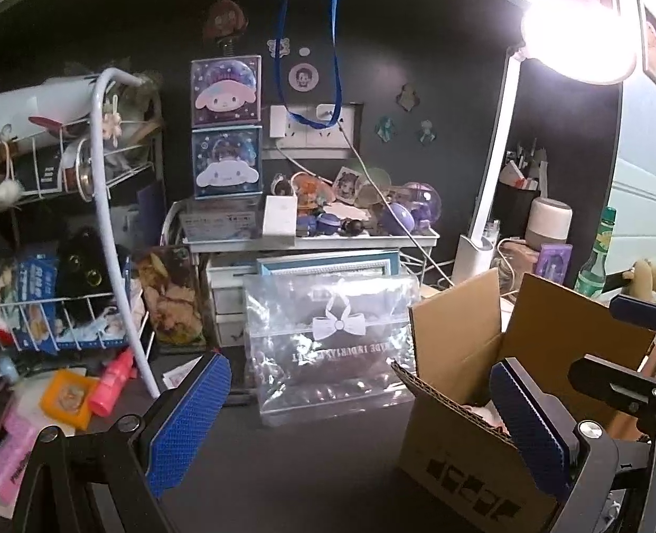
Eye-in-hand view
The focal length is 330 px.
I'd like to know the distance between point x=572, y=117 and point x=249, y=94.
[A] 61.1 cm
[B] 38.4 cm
[A]
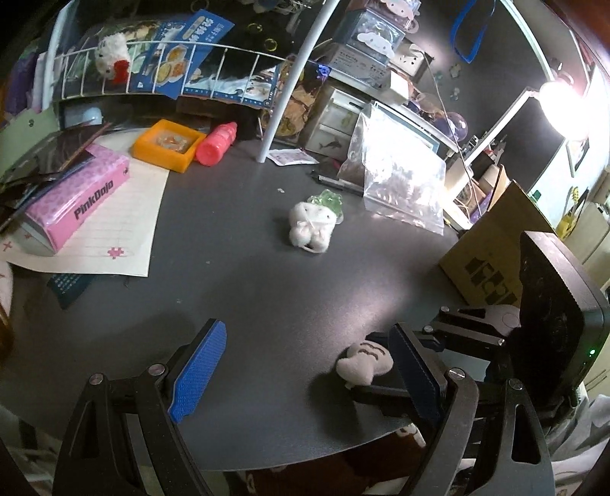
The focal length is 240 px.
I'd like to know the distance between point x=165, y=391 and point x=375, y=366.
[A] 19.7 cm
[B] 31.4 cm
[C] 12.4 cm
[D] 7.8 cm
[C]
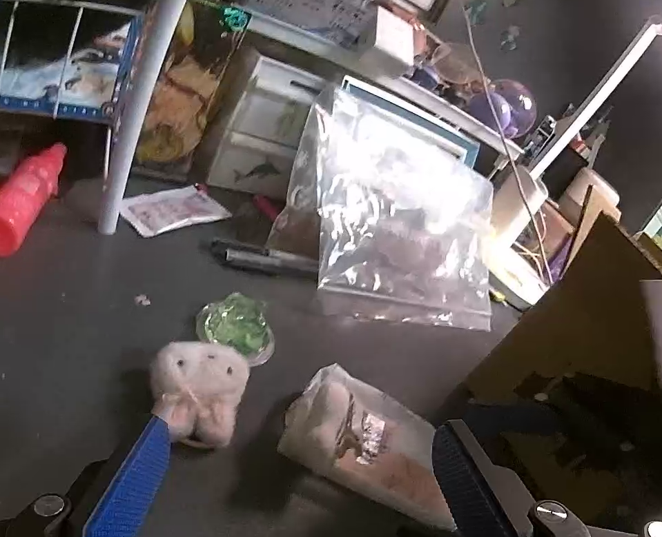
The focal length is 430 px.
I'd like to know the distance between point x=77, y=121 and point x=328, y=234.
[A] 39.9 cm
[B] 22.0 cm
[B]
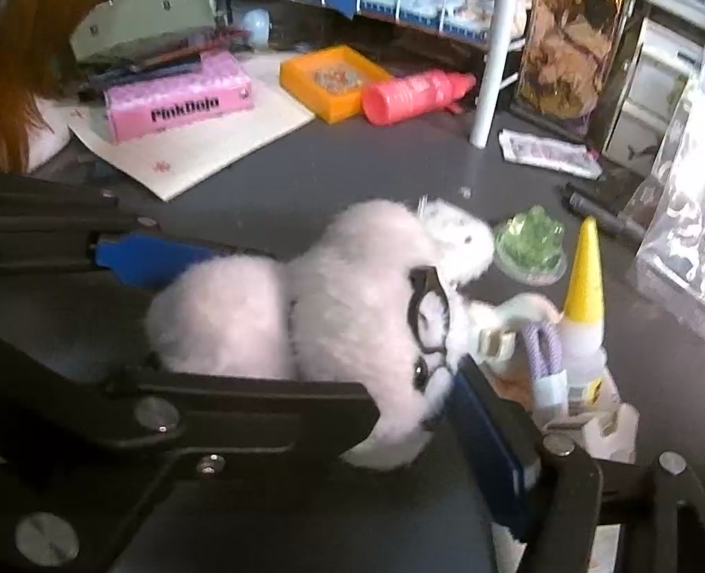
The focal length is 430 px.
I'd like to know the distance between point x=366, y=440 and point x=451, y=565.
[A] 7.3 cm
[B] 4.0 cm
[A]
